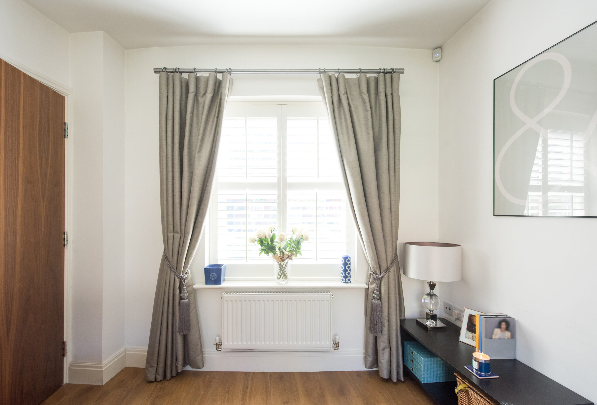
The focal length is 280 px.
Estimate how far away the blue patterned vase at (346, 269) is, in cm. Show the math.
Endpoints: (346, 255), (345, 283)
Actual span ≈ 23.7 cm
Span in pixels = √((346 − 345)² + (283 − 255)²) = 28 px
Depth = focal length × actual span ÷ span in pixels = 280 × 23.7 ÷ 28 = 237.0 cm
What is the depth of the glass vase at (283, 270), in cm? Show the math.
Endpoints: (282, 261), (282, 284)
Actual span ≈ 18.5 cm
Span in pixels = 284 − 261 = 23 px
Depth = focal length × actual span ÷ span in pixels = 280 × 18.5 ÷ 23 = 225.2 cm
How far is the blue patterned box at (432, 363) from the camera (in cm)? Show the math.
Endpoints: (403, 342), (456, 380)
Actual span ≈ 44.9 cm
Span in pixels = √((456 − 403)² + (380 − 342)²) = 65 px
Depth = focal length × actual span ÷ span in pixels = 280 × 44.9 ÷ 65 = 193.4 cm
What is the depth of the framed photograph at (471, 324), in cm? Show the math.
Endpoints: (474, 310), (465, 343)
Actual span ≈ 22.4 cm
Span in pixels = √((474 − 465)² + (343 − 310)²) = 34 px
Depth = focal length × actual span ÷ span in pixels = 280 × 22.4 ÷ 34 = 184.5 cm
